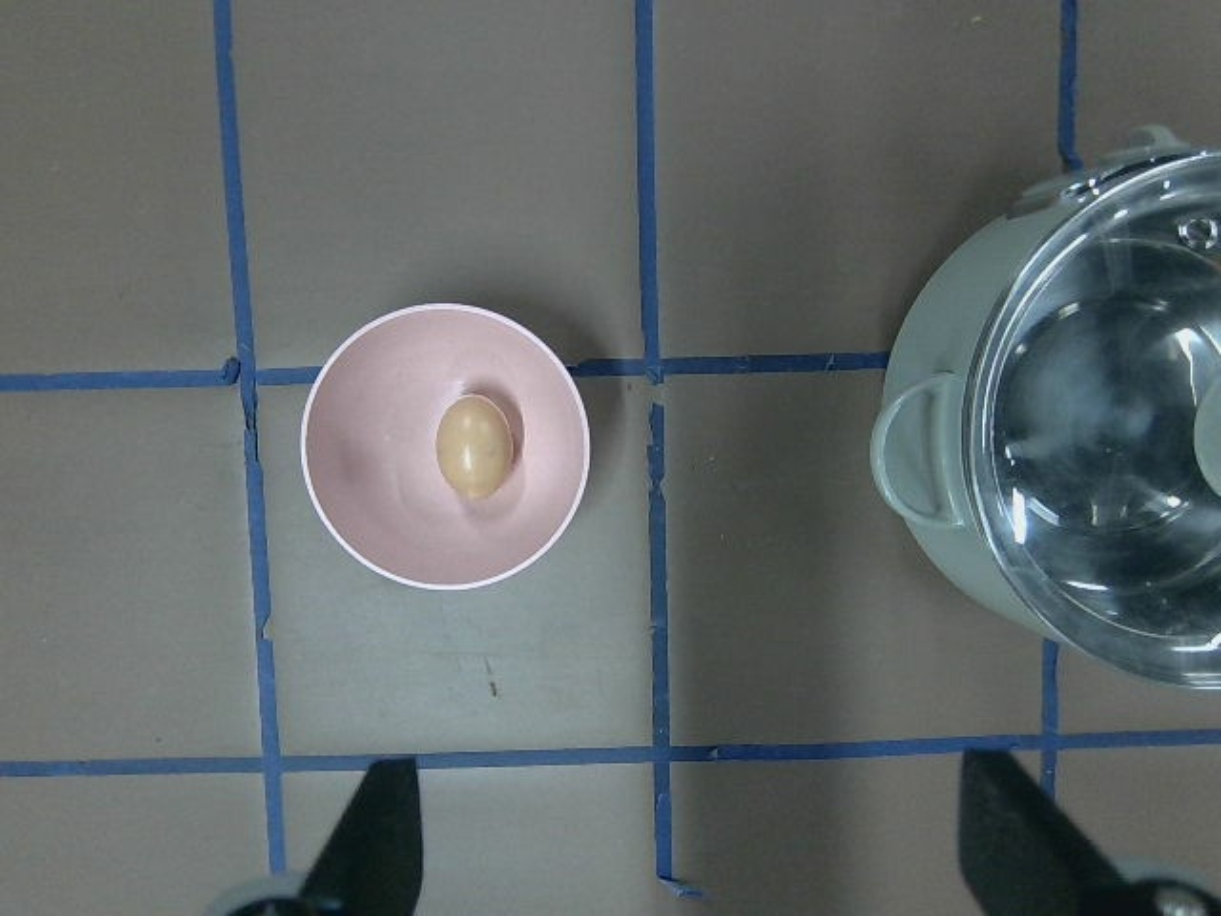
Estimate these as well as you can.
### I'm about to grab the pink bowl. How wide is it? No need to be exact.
approximately 149mm

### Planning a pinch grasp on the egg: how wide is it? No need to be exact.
approximately 42mm

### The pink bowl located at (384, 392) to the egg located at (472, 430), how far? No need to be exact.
approximately 59mm

